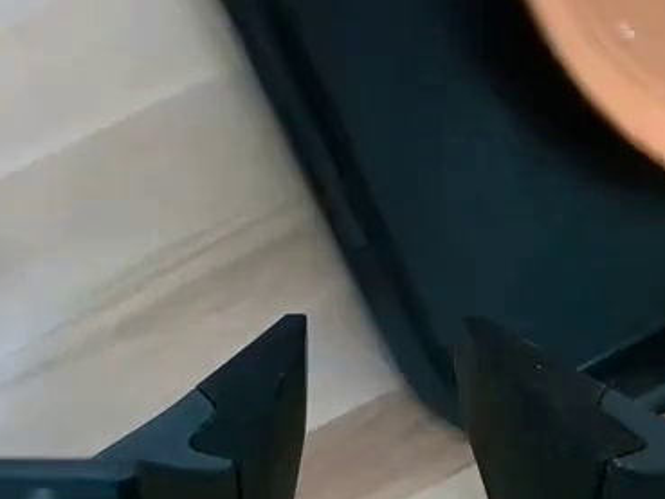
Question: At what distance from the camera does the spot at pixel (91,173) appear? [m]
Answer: Estimated at 0.206 metres.

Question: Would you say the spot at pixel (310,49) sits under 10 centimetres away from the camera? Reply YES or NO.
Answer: NO

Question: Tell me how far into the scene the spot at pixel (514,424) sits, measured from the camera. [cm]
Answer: Depth: 8.0 centimetres.

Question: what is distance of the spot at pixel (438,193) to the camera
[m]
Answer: I'd say 0.217 metres.

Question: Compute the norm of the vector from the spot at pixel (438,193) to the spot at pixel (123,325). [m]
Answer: Estimated: 0.126 metres.

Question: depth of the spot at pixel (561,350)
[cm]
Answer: About 23.1 centimetres.

